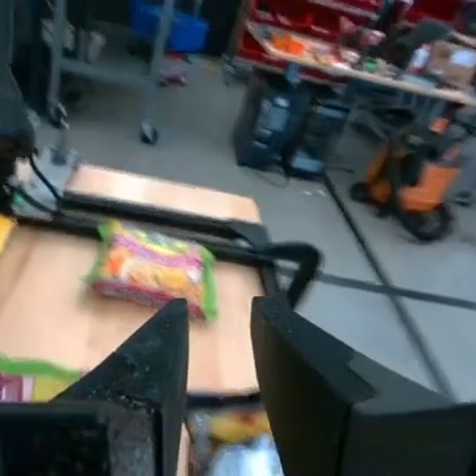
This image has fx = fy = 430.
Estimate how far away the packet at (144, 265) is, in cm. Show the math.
Actual size ≈ 14.1 cm
Opposite edges: (99, 255), (215, 283)
Apparent size = √((215 - 99)² + (283 - 255)²) = 119 px
Depth = focal length × actual size / apparent size = 430 × 14.1 / 119 = 50.9 cm
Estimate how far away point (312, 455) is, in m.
0.070
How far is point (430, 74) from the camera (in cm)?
294.8
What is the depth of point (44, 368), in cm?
23.6
